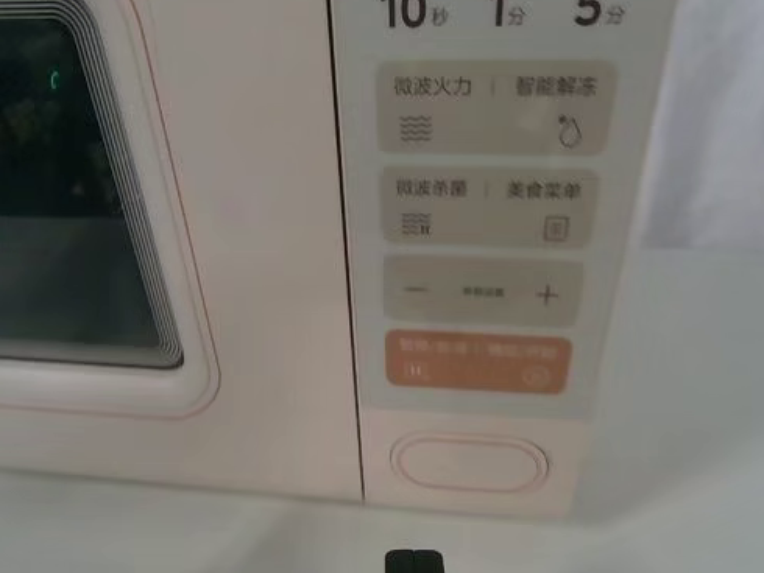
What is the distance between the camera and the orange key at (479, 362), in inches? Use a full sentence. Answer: Looking through the camera, the orange key at (479, 362) is about 7.8 inches away.
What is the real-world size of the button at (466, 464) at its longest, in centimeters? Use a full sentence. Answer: At its longest, the button at (466, 464) measures roughly 5.6 centimeters.
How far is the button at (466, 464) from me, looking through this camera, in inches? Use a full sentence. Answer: In this image, the depth of the button at (466, 464) is roughly 8.9 inches.
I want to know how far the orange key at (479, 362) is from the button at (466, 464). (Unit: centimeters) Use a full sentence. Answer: Between the orange key at (479, 362) and the button at (466, 464), the distance is 4.7 centimeters.
